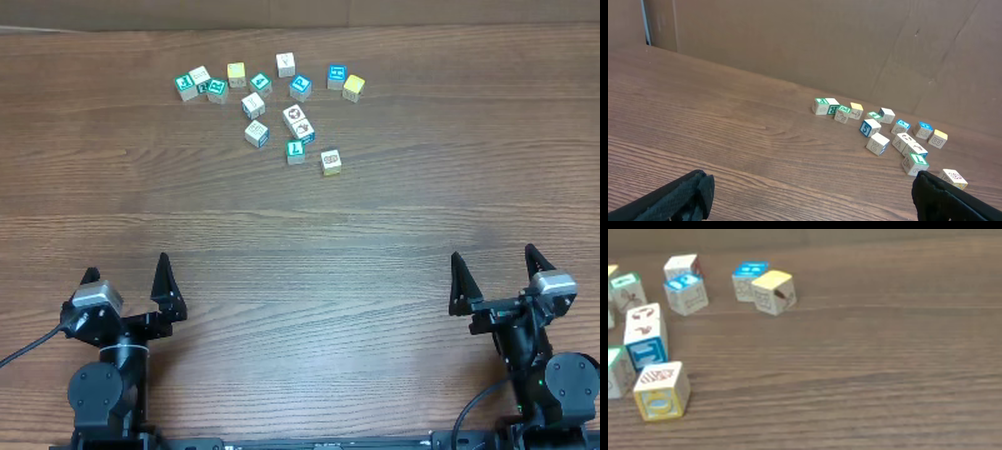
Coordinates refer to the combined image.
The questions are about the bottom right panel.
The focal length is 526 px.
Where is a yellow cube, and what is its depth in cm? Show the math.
Position in the image: (660, 395)
Opposite edges: (634, 395), (689, 388)
Span in the image = √((689 - 634)² + (395 - 388)²) = 55 px
Actual span ≈ 3.9 cm
Distance from the camera = focal length × actual span / span in the image = 526 × 3.9 / 55 = 37.3 cm
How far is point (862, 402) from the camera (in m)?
0.381
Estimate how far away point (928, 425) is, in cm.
35.3
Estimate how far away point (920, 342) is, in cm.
43.9
